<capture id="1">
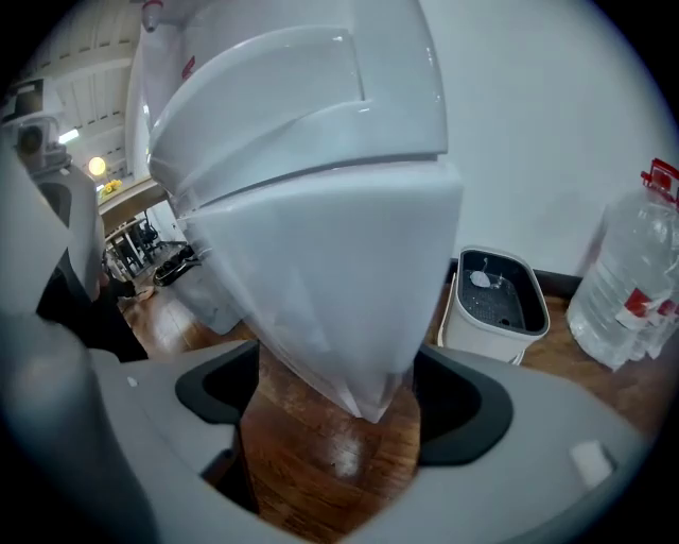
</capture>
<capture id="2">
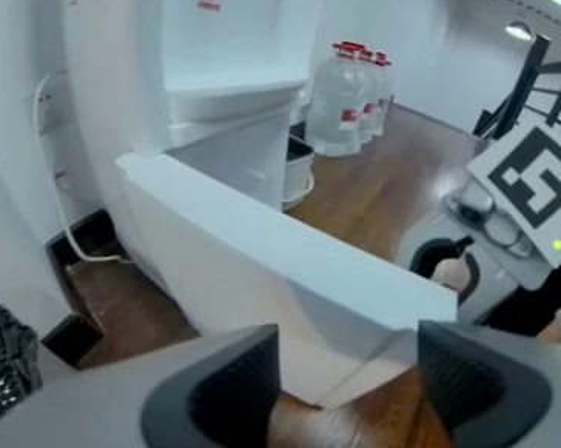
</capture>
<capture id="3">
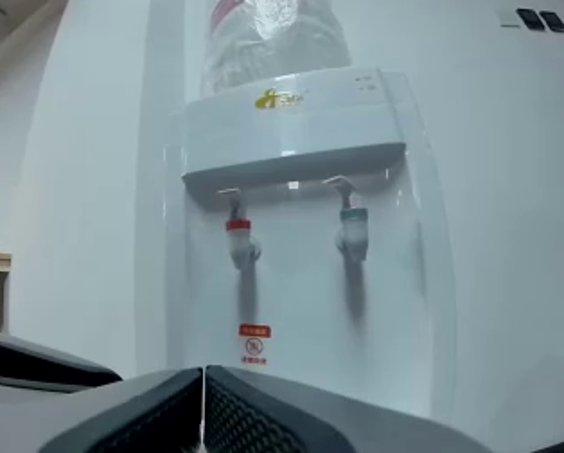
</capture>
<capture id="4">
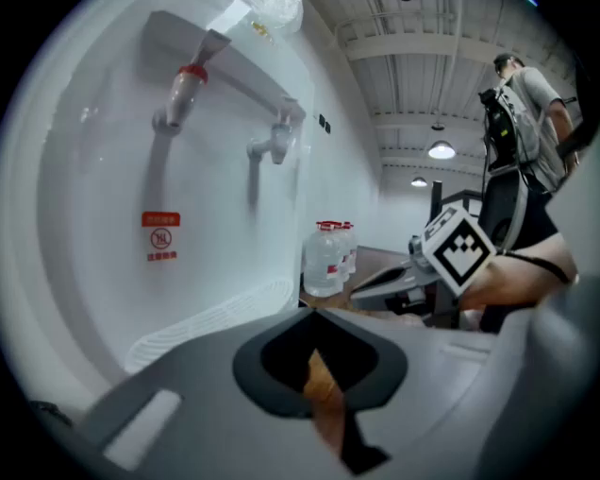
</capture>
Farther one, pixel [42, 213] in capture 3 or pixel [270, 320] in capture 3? pixel [42, 213] in capture 3
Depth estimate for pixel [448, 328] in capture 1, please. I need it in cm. 24.2
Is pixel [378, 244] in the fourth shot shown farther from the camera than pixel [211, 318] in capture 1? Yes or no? yes
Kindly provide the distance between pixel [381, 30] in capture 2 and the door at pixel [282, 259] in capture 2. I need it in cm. 179.0
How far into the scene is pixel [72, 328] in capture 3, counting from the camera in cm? 48.5
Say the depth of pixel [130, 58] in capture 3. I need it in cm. 65.3
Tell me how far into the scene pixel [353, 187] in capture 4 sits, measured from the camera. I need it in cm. 174.4
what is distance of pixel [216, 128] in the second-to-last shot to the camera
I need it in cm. 29.9
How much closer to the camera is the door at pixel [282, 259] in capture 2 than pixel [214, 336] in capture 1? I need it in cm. 31.8
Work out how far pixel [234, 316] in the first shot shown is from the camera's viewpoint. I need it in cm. 47.1
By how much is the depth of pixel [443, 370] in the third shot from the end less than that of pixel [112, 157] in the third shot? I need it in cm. 49.6
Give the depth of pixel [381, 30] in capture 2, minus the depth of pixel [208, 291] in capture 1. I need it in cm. 77.9
